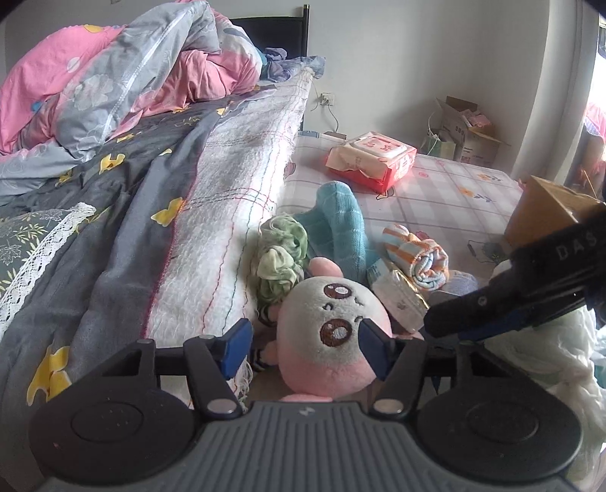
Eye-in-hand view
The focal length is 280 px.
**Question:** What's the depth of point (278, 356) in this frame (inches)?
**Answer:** 7.5

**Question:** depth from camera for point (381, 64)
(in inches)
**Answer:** 59.4

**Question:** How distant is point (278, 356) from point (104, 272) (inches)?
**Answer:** 6.6

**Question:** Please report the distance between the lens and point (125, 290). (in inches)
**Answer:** 7.3

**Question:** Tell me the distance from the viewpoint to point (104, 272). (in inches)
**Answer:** 8.0

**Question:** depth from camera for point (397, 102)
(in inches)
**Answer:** 66.2

